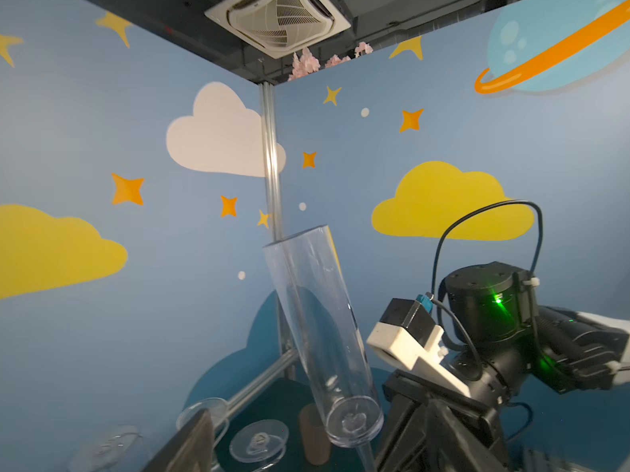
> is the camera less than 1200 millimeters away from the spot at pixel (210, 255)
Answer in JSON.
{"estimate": true}
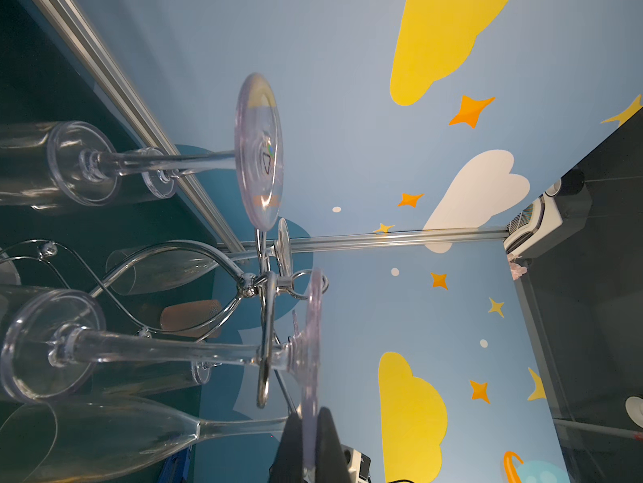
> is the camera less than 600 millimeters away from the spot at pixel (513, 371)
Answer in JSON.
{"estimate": false}
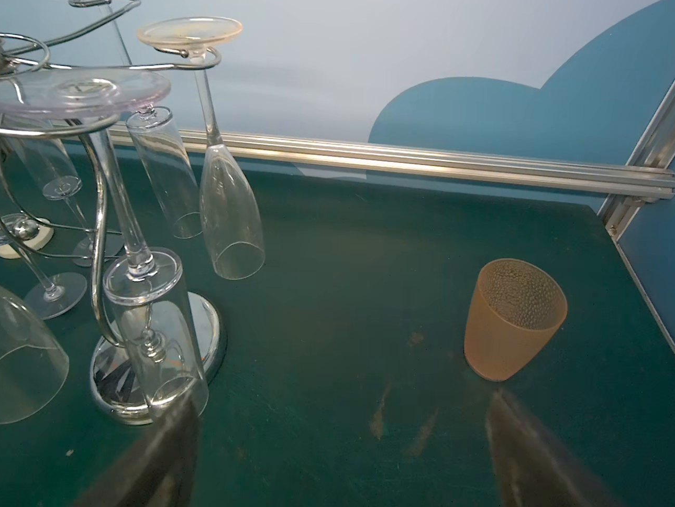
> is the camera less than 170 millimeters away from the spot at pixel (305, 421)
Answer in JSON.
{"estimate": false}
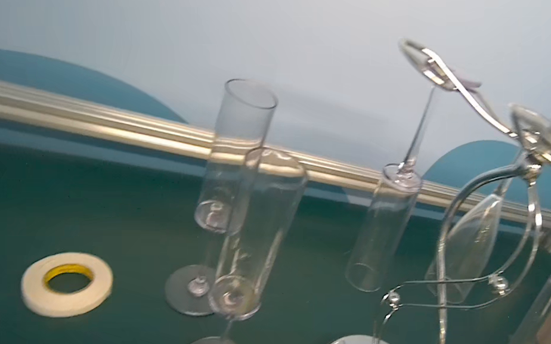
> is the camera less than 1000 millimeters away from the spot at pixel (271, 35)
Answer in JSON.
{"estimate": true}
